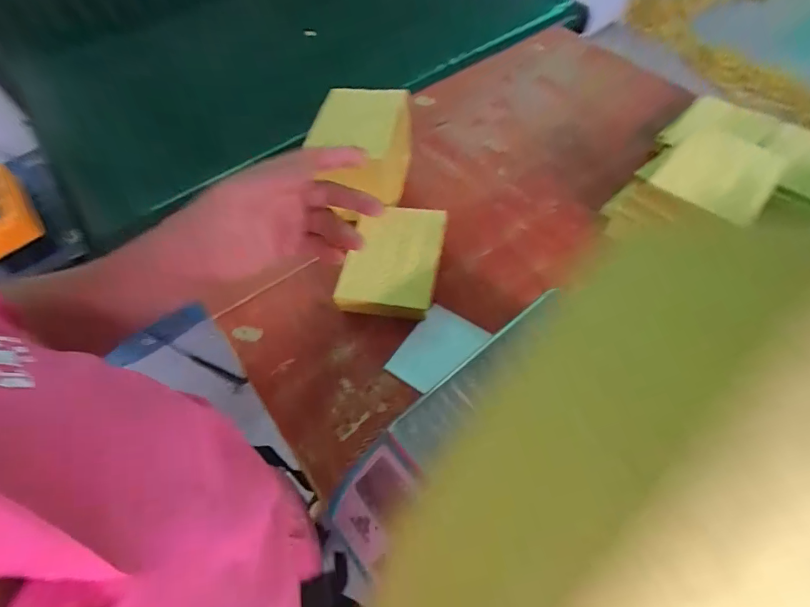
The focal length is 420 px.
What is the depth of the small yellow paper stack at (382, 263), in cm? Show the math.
Opposite edges: (340, 309), (445, 212)
Real size ≈ 19.2 cm
Apparent size = sqrt((445 - 340)^2 + (309 - 212)^2) = 143 px
Depth = focal length * real size / apparent size = 420 * 19.2 / 143 = 56.4 cm
